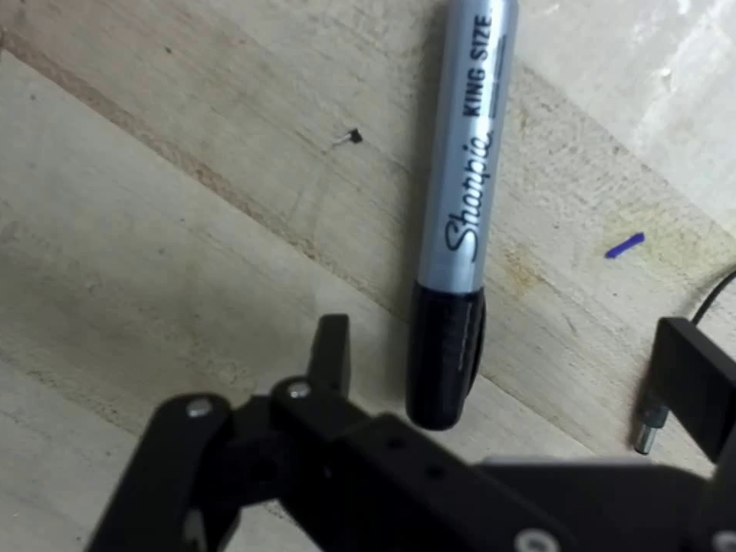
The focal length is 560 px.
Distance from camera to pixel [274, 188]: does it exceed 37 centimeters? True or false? False.
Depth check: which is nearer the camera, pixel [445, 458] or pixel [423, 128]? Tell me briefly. Of pixel [445, 458] and pixel [423, 128], the one in front from the camera's view is pixel [445, 458].
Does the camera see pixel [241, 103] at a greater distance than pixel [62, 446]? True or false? False.
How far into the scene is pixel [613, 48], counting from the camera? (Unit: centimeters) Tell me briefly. In this image, the depth of pixel [613, 48] is roughly 17.5 centimeters.
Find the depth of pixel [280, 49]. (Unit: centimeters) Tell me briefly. From the viewpoint of this photo, pixel [280, 49] is 17.6 centimeters away.
